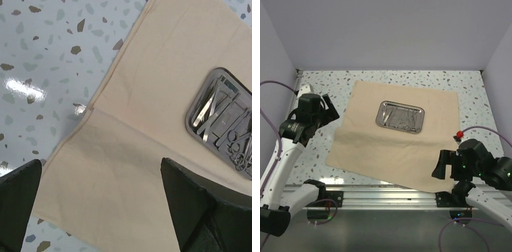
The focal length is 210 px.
**Question:** What direction, left or right, puts the gripper in line with the instruments near column 235, row 132?
**Answer:** The instruments near column 235, row 132 are positioned to the gripper's right.

**Question:** Forward gap along the tool axis between gripper tips and the instruments near column 235, row 132?
**Answer:** The instruments near column 235, row 132 lie ahead of the gripper tips, along the gripper axis, by 8.1 inches.

